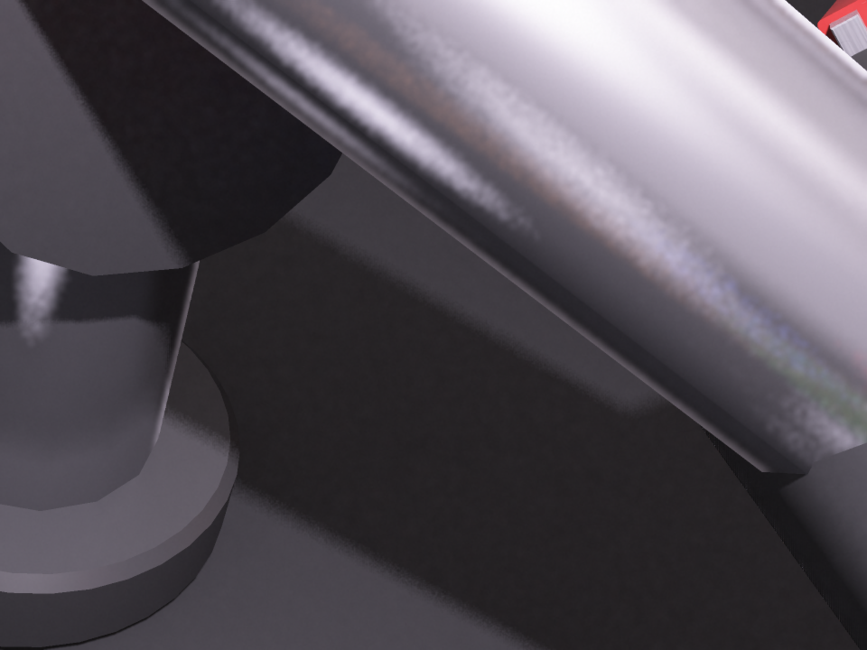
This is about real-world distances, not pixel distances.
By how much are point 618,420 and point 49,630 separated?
255 millimetres

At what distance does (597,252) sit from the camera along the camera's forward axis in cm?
26.6

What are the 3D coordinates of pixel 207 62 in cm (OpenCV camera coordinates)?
(-5.0, -5.8, 31.7)

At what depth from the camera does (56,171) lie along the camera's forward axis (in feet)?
1.05

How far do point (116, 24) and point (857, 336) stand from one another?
6.42 inches

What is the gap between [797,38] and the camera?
27.0 centimetres

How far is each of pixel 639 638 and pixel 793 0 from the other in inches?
22.40

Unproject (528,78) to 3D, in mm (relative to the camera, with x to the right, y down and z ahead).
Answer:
(17, -43, 250)

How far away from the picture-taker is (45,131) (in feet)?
1.02

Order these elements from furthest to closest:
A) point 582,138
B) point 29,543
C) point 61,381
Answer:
point 29,543 → point 61,381 → point 582,138

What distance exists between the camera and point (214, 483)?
1.500ft

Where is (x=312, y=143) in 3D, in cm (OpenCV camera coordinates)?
(-2.9, -4.4, 34.8)

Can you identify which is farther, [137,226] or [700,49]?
[137,226]

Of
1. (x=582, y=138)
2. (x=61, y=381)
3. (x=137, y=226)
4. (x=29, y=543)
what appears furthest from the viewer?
(x=29, y=543)

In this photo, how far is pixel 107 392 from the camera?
406mm

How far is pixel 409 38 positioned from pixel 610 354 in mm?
84

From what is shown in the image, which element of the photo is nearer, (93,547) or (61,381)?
(61,381)

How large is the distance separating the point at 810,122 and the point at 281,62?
0.10 meters

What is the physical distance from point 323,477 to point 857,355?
0.28 meters

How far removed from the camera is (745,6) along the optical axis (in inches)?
10.33

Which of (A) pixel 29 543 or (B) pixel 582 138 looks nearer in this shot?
(B) pixel 582 138

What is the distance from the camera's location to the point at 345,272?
608 mm

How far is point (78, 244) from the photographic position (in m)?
0.34
